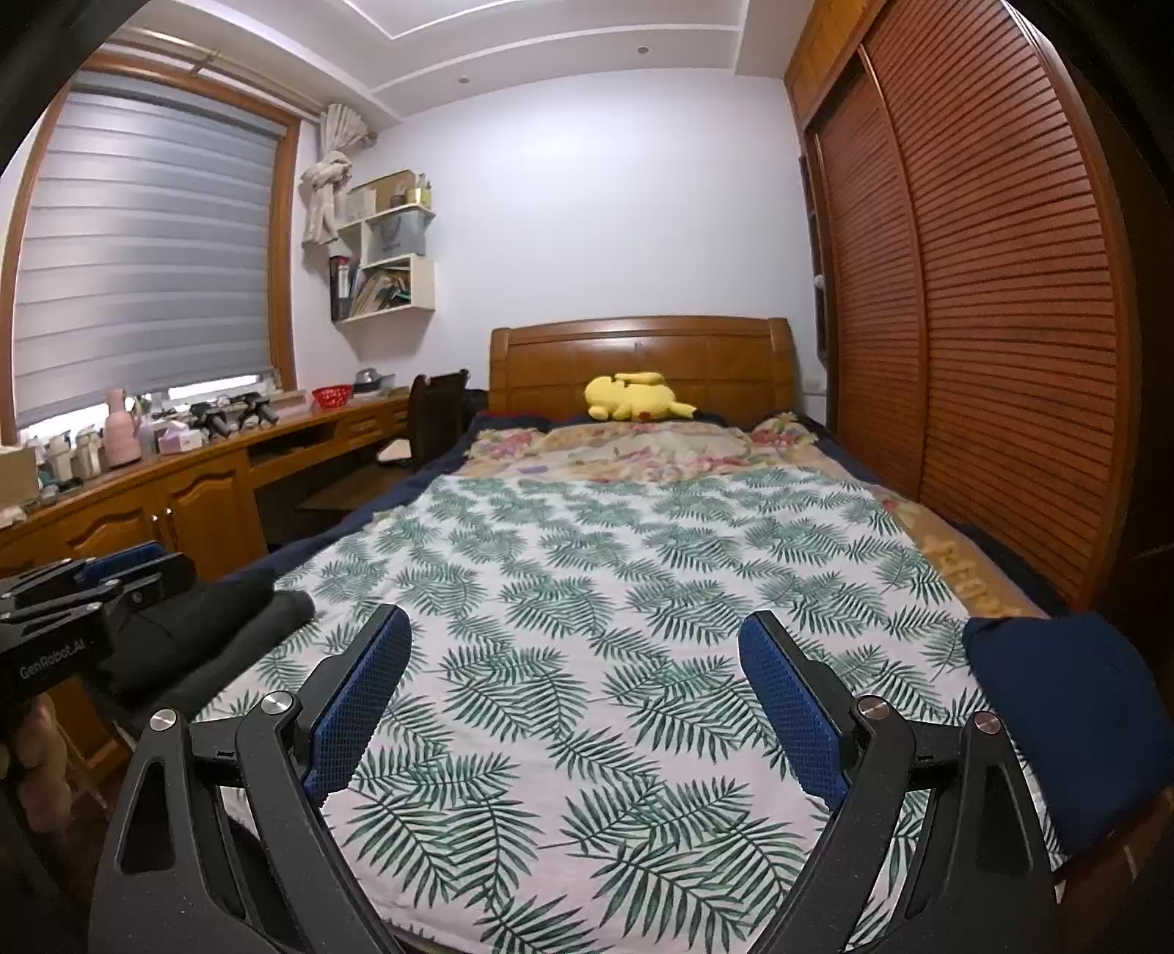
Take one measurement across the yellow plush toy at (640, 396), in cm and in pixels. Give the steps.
Real span ≈ 38.7 cm
Edge pixels: (585, 396), (675, 396)
Span in pixels = 675 - 585 = 90 px
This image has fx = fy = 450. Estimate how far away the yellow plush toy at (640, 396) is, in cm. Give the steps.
Distance = focal length * real span / span in pixels = 450 * 38.7 / 90 = 193.5 cm
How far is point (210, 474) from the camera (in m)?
1.049
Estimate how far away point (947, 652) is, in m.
0.389
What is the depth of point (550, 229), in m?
2.014
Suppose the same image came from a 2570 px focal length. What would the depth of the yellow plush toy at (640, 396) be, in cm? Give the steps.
Distance = focal length * real span / span in pixels = 2570 * 38.7 / 90 = 1105.1 cm
